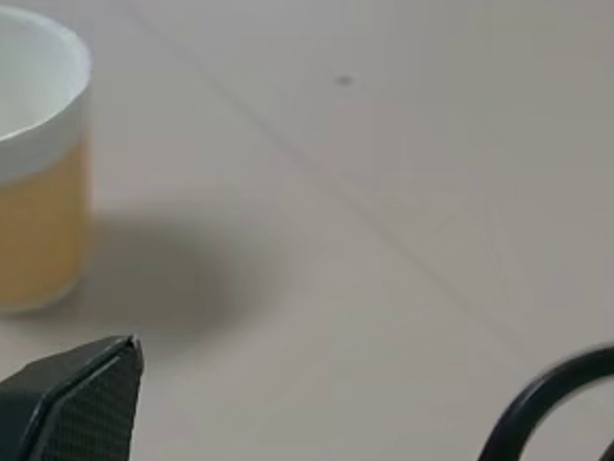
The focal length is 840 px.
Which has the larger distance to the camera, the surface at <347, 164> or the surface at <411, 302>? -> the surface at <347, 164>
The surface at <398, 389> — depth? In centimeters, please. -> 29.9 centimeters
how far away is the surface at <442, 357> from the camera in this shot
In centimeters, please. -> 31.2 centimeters
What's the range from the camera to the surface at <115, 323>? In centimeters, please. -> 30.5 centimeters
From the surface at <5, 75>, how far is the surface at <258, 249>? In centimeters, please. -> 11.4 centimeters
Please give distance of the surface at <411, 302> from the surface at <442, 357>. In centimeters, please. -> 2.8 centimeters
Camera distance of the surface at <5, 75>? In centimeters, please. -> 28.6 centimeters
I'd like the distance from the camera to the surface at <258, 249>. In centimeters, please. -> 33.9 centimeters
